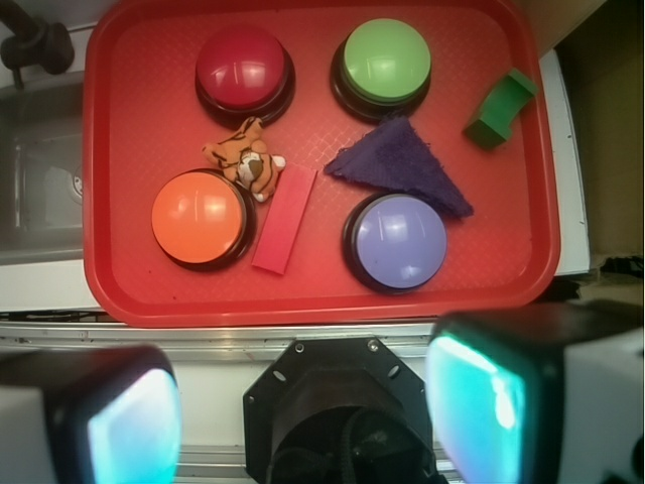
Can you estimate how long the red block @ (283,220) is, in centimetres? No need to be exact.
9cm
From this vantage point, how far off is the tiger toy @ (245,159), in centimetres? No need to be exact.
25cm
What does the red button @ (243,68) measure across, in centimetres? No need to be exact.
7cm
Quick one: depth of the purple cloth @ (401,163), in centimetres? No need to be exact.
27cm
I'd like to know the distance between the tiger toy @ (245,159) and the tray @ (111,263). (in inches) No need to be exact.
6in
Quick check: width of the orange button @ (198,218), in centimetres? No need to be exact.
7cm
